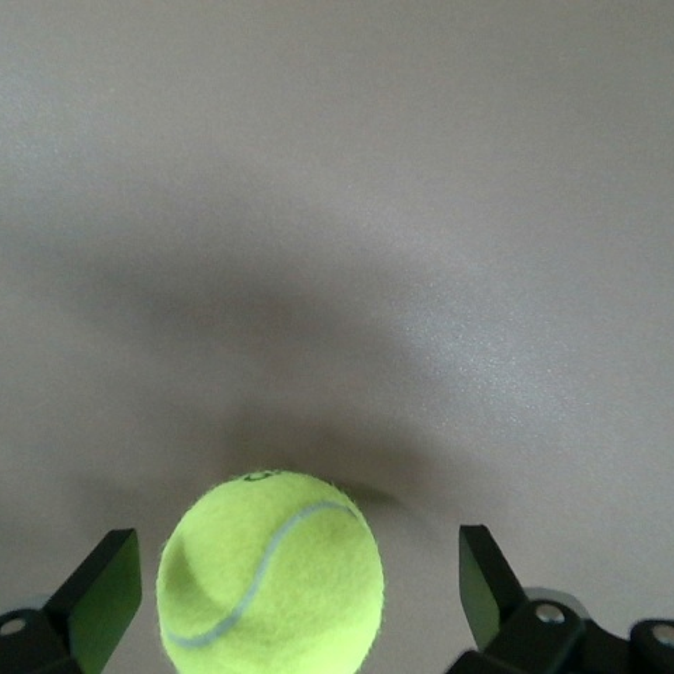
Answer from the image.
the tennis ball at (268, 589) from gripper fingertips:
1.1 inches.
